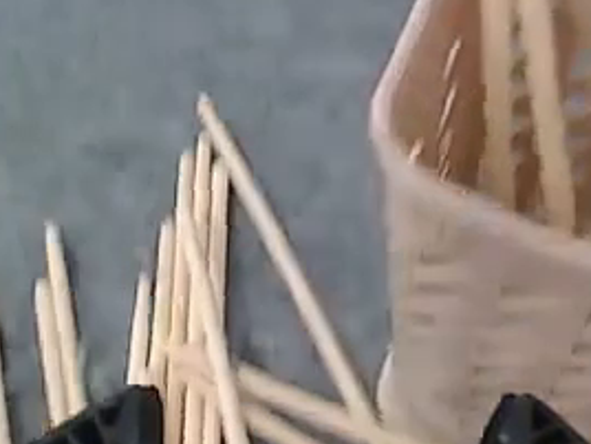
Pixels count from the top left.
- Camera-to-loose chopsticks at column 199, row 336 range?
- 30.9 cm
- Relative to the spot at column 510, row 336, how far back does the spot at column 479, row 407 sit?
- 4.5 cm
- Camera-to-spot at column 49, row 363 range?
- 30.9 cm
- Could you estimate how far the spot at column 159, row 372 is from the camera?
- 30.5 cm
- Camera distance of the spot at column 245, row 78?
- 36.0 cm
